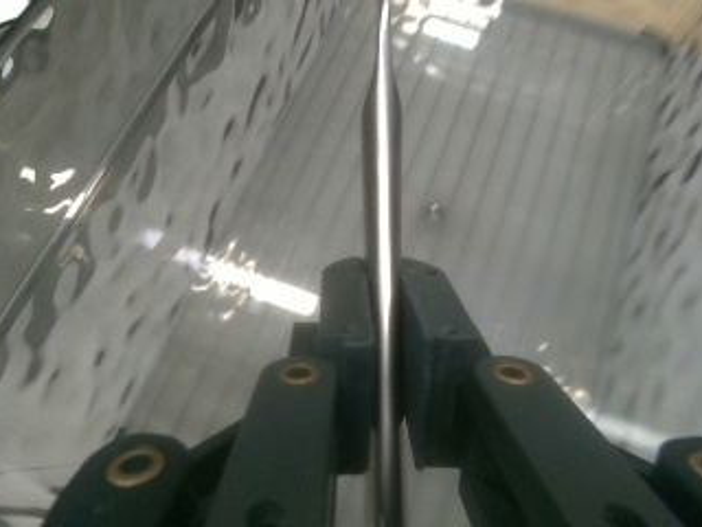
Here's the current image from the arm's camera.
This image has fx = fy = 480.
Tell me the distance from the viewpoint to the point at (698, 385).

4.8in.

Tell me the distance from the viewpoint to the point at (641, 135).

8.1in.

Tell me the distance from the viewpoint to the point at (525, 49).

8.6in.

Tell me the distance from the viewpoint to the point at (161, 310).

6.2in.

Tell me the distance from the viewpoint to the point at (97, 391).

4.9in.

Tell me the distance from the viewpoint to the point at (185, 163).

5.5in.

